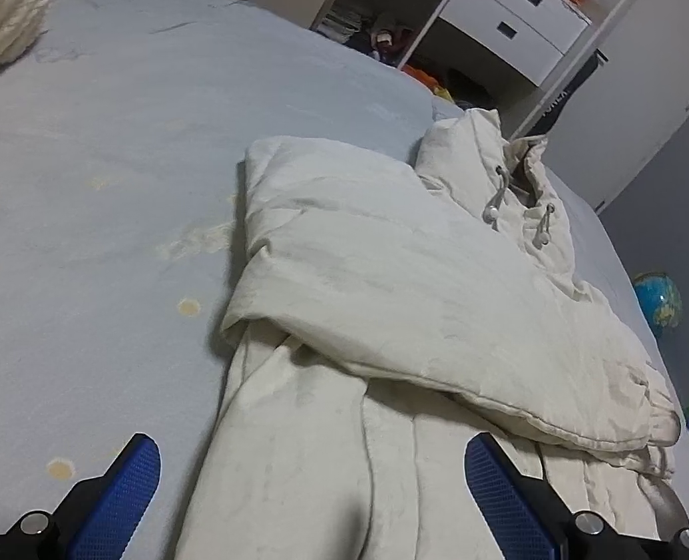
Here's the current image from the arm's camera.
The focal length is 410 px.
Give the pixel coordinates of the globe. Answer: (658, 300)
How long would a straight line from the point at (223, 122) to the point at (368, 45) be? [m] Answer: 1.514
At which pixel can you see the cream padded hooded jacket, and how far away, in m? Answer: (381, 320), 0.197 m
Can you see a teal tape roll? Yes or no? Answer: no
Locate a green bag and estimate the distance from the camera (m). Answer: no green bag visible
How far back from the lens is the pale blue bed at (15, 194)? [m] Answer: 0.211
